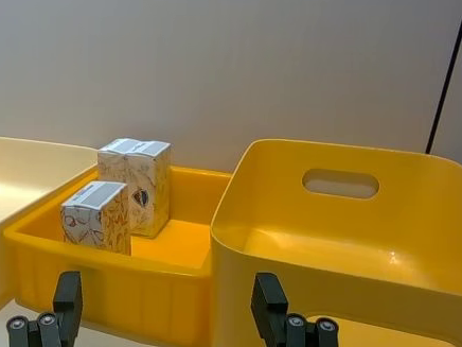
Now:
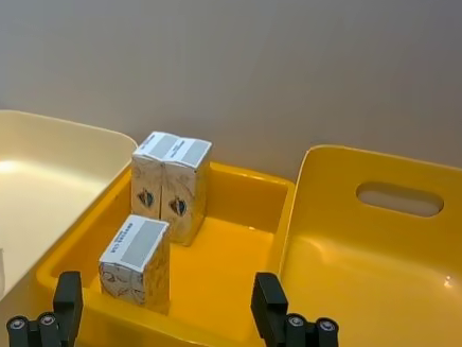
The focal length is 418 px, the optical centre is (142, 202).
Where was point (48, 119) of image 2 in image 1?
[24, 141]
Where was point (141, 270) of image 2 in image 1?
[99, 208]
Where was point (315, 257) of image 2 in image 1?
[271, 244]
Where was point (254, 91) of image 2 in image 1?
[204, 98]
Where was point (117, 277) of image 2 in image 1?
[77, 220]
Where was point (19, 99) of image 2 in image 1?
out of view
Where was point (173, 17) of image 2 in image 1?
[132, 39]
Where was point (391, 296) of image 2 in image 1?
[343, 270]
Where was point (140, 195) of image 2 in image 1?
hidden
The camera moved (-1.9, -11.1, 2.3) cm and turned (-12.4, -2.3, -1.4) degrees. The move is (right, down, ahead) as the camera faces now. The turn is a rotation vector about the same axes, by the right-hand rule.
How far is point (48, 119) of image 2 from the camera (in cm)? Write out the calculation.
Match in image 1: (24, 141)
Lens distortion: small
Without the rotation = (24, 141) rotated by (12.4, 2.3, 1.4) degrees = (38, 42)
Shift in y = 42 − 119 = -77 px
Pixels from centre = 42 − 202 = -160 px
Depth = (focal length × move down − pixels from centre × move ahead) ÷ shift = (418 × (-11.1) − (-160) × 2.3) ÷ (-77) = (-4639.8 − (-368)) ÷ (-77) = -4271.8 ÷ (-77) = 55.5 cm
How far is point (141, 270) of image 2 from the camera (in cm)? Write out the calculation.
Match in image 1: (99, 208)
Lens distortion: small
Without the rotation = (99, 208) rotated by (12.4, 2.3, 1.4) degrees = (116, 116)
Shift in y = 116 − 270 = -154 px
Pixels from centre = 116 − 202 = -86 px
Depth = (focal length × move down − pixels from centre × move ahead) ÷ shift = (418 × (-11.1) − (-86) × 2.3) ÷ (-154) = (-4639.8 − (-197.8)) ÷ (-154) = -4442 ÷ (-154) = 28.8 cm
